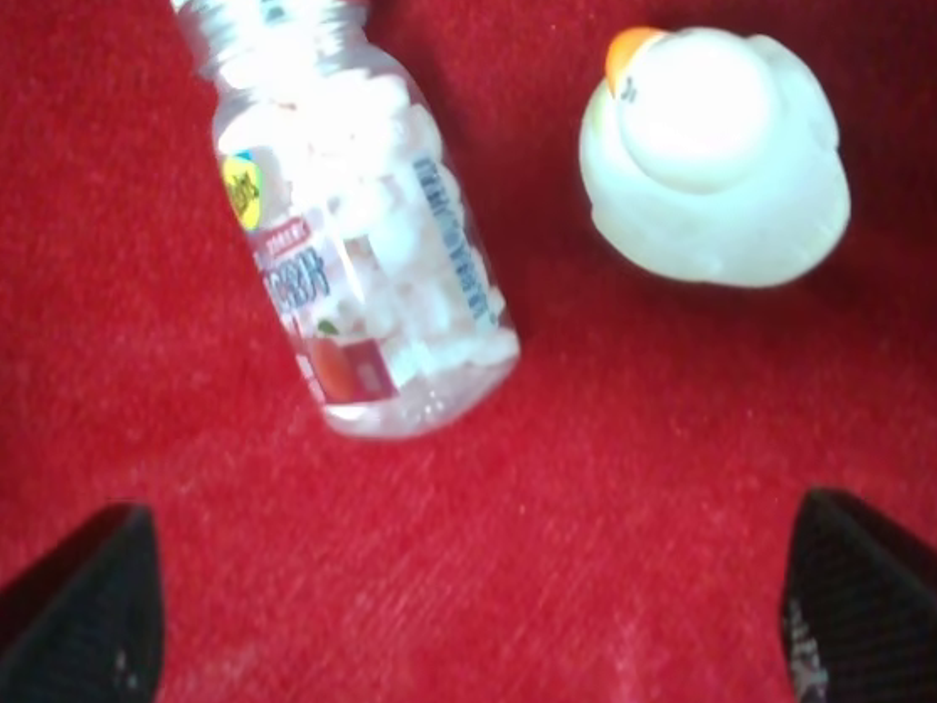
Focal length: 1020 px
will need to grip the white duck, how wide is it 1.8 in
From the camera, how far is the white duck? 6.5 in
